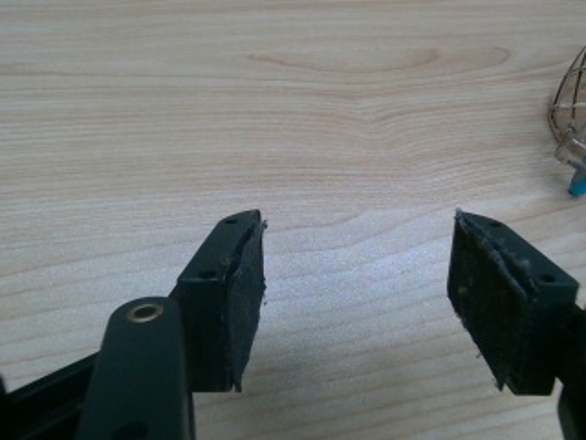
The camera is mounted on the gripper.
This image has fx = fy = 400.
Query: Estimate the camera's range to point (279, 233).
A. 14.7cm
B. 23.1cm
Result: A
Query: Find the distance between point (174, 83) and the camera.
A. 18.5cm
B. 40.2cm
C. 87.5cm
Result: A
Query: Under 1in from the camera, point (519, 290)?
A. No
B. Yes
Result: A
